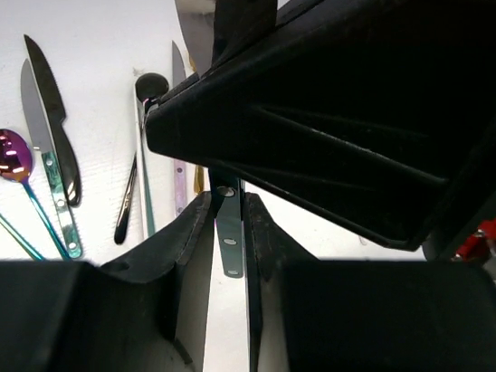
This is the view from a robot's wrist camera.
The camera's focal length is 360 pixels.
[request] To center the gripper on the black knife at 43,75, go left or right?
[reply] Left
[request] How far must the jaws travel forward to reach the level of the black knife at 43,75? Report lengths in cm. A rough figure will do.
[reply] Approx. 24 cm
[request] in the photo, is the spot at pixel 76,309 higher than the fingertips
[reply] No
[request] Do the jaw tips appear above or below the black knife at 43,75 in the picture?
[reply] Below
